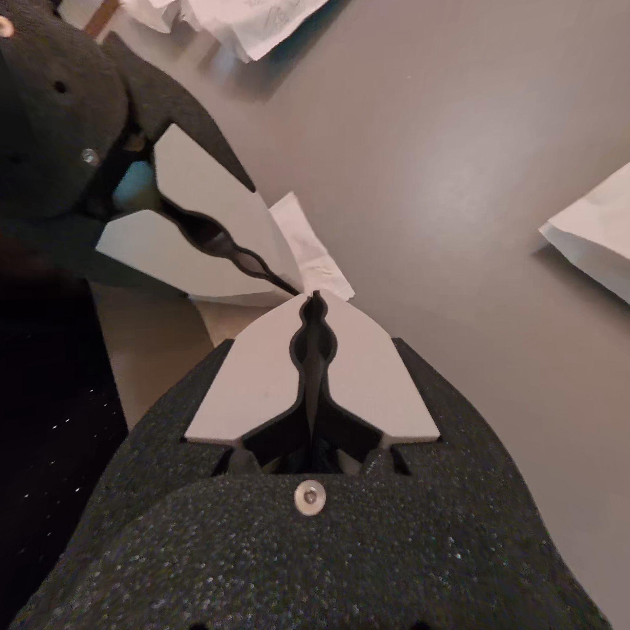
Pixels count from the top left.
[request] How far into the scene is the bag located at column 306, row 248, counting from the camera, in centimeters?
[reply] 16.0 centimeters
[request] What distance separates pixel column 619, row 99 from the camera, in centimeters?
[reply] 11.2 centimeters
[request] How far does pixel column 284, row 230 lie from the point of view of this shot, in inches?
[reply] 6.7 inches
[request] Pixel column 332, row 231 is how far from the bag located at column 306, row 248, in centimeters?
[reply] 1.8 centimeters
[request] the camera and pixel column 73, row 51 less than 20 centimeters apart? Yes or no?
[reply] yes
